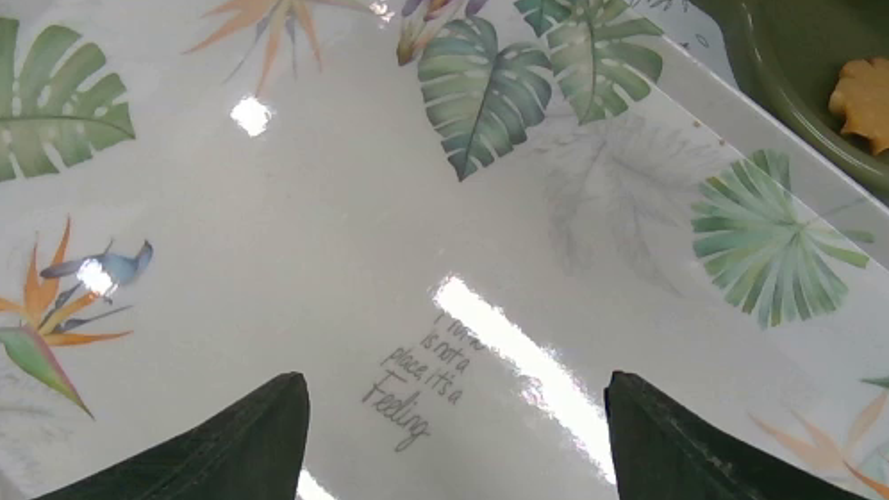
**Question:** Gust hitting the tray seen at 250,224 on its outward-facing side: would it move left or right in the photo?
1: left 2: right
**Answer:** 2

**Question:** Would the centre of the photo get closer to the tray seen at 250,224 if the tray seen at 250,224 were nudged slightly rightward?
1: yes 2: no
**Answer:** 1

